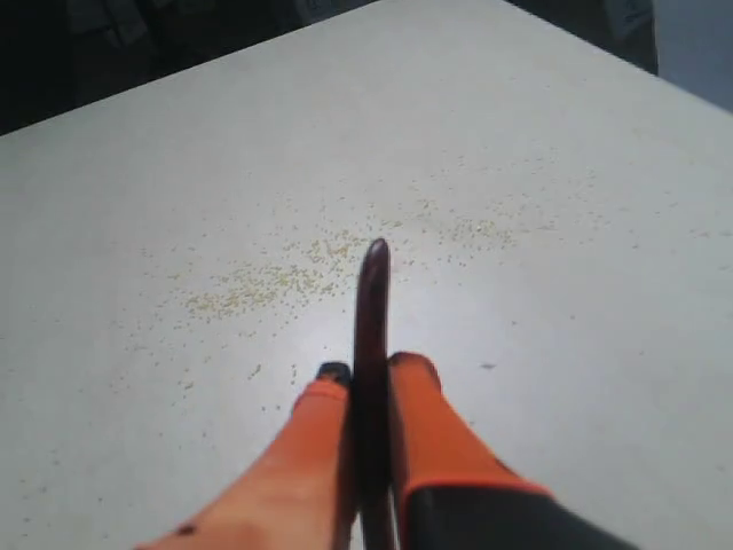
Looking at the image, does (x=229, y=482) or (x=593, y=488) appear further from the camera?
(x=229, y=482)

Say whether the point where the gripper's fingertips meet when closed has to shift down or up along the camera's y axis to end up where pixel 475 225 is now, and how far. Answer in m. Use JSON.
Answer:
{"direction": "up", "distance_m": 0.050}

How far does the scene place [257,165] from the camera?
0.45 metres

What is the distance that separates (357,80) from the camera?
521 millimetres

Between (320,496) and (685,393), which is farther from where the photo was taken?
(685,393)

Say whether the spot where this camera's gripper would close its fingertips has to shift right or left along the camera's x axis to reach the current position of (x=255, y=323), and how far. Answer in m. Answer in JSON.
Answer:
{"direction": "left", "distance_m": 0.065}

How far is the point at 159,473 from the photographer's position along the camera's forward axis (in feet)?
0.89

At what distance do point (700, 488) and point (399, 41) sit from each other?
1.536 ft

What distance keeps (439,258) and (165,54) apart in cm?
114.1

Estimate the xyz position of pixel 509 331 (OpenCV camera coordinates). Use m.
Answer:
(0.072, 0.040, 0.283)

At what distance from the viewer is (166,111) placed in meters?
0.56

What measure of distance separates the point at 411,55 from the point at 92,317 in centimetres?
36.0

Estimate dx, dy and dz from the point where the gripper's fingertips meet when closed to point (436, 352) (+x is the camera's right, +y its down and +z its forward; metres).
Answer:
(0.035, 0.017, 0.164)

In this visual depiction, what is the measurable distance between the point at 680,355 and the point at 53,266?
1.316 ft

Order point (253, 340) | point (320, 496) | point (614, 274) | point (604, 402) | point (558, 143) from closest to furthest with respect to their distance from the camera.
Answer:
point (320, 496)
point (604, 402)
point (614, 274)
point (253, 340)
point (558, 143)

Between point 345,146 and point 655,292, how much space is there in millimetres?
251

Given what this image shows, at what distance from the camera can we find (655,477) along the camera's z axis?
219 millimetres

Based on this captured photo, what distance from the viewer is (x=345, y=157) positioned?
0.43 metres

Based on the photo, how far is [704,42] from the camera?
490mm

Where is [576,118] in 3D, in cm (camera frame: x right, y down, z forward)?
(15.0, -9.4, 40.2)

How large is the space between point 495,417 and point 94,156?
0.44 m

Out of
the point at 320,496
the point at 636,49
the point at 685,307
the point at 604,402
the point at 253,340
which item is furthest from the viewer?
the point at 636,49

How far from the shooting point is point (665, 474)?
219mm

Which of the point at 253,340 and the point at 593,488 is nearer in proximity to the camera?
the point at 593,488

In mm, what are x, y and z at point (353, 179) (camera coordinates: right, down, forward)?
(-9, -52, 410)

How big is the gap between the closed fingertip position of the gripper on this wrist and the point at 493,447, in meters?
0.14

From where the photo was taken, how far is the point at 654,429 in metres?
0.23
